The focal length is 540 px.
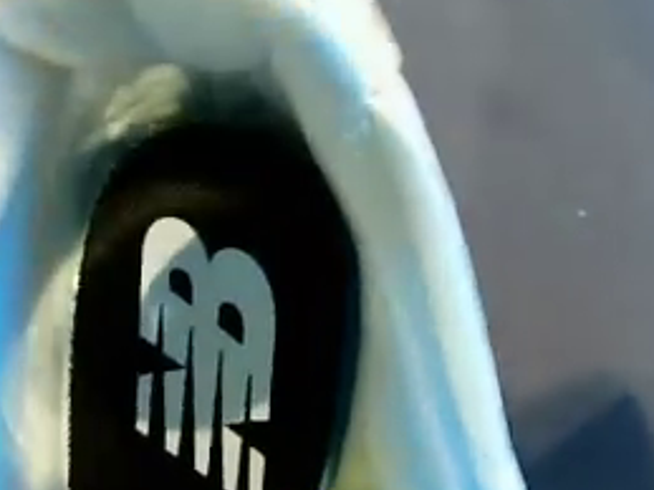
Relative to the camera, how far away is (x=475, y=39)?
6.94 inches

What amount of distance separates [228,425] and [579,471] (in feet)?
0.36

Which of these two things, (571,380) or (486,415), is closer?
(486,415)

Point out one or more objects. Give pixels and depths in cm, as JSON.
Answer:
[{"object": "insole", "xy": [198, 337], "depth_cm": 10.7}]

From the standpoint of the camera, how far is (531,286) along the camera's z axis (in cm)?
15.4

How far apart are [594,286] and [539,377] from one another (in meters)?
0.04

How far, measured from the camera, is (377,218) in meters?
0.07

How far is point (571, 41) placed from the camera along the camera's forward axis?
18.1 cm

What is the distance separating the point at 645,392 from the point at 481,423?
4.97 inches

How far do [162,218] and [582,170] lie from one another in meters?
0.14

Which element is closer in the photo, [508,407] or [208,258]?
[208,258]

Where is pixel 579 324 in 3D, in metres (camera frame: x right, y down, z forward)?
(0.079, 0.023, 0.152)

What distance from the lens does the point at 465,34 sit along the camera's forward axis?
0.579 feet

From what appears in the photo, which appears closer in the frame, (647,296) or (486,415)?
(486,415)

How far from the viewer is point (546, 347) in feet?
0.49

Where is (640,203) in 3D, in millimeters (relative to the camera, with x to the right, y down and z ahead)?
(110, -17, 165)

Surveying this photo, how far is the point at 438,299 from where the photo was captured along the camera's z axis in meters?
0.06

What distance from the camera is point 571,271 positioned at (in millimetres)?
156
